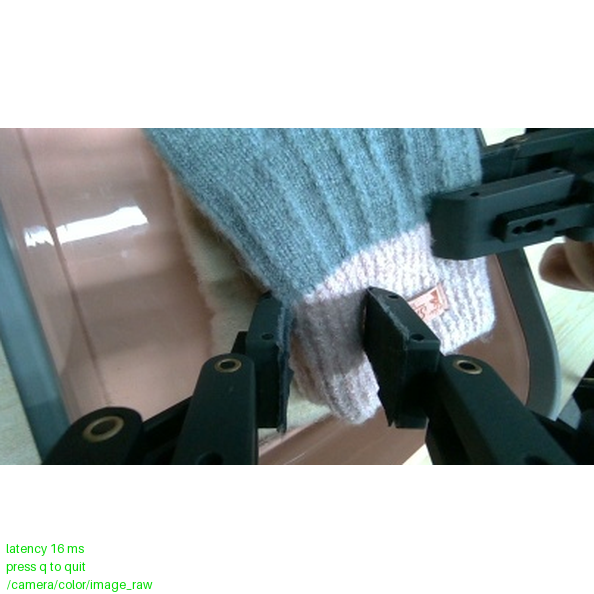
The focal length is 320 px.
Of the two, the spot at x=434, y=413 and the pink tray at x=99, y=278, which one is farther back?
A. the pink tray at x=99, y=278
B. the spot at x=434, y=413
A
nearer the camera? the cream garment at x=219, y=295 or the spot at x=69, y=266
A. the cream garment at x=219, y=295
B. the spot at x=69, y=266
B
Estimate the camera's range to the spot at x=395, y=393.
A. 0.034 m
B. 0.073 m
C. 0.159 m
B
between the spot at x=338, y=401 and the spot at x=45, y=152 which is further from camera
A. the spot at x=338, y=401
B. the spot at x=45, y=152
B
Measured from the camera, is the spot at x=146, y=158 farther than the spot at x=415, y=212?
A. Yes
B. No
A
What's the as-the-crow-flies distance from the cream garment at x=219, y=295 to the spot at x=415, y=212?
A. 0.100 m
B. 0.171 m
A
